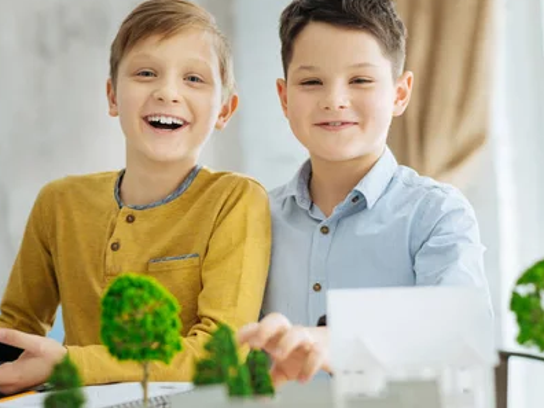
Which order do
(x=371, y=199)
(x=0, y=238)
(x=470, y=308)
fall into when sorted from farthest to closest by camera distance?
1. (x=0, y=238)
2. (x=371, y=199)
3. (x=470, y=308)

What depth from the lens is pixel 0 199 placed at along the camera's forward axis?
2994 millimetres

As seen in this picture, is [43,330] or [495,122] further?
[495,122]

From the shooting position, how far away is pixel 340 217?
1525 mm

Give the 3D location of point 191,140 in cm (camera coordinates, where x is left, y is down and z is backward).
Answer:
(13, -10, -154)

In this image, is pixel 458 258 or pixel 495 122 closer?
pixel 458 258

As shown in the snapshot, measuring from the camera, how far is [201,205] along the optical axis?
4.92ft

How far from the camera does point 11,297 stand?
64.3 inches

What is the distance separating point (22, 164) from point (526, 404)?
1.84 metres

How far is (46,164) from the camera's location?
10.3ft

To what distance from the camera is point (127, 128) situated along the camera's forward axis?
1.55 m

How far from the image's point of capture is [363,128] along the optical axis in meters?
1.48

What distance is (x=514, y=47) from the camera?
308cm

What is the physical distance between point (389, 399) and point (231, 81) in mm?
1039

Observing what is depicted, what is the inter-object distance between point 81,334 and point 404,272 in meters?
0.54

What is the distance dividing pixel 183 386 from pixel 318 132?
20.1 inches

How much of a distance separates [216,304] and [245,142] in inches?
98.3

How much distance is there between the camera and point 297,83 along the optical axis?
1518 millimetres

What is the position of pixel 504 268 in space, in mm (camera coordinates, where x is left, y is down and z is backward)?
(-754, 209, -3023)

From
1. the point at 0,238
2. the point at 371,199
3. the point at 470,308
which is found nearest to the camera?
the point at 470,308

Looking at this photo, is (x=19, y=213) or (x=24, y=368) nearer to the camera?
(x=24, y=368)

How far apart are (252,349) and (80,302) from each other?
2.43ft

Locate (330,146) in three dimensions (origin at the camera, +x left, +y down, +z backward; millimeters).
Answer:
(-93, -92, -1485)
